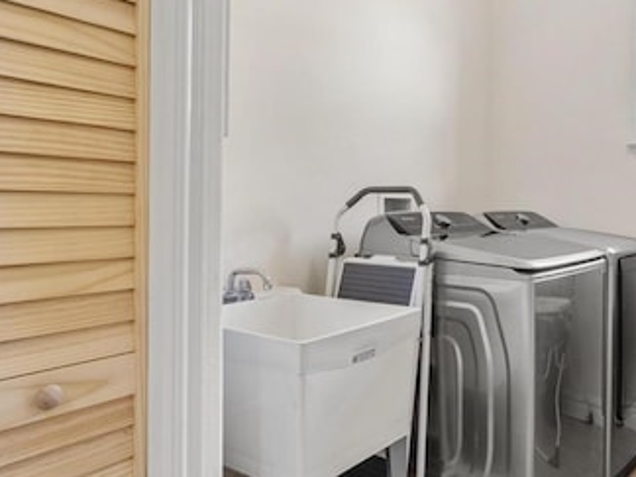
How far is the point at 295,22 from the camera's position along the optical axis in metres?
2.09

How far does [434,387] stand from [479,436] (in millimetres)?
211

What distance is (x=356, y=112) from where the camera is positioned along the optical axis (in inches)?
92.5

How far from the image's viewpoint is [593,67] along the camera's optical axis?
279 centimetres

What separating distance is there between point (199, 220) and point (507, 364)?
1.12m

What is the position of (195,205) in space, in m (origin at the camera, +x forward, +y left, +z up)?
(1.06, 0.21, 0.06)

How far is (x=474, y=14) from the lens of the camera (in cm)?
302

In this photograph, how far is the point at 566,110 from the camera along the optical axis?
2.89 meters

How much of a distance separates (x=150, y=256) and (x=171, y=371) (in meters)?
0.20

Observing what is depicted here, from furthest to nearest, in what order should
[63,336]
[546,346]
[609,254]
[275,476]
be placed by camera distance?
[609,254], [546,346], [275,476], [63,336]

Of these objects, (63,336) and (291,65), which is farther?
(291,65)

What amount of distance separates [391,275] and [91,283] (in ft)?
3.50

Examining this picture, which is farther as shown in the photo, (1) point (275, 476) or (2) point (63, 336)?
(1) point (275, 476)

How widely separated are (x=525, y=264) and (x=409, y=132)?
1.08 m

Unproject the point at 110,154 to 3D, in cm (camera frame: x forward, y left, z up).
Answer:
(103, 34, 14)

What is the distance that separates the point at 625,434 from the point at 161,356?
204 cm

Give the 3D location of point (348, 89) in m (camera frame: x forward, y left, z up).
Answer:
(2.31, -0.13, 0.59)

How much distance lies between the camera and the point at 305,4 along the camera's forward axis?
2.12 meters

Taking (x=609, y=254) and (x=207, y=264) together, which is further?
(x=609, y=254)

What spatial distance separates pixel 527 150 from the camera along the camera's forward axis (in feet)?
9.97

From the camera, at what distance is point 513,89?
121 inches

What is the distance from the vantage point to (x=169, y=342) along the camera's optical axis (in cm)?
107

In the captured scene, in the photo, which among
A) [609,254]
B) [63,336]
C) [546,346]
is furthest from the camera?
[609,254]
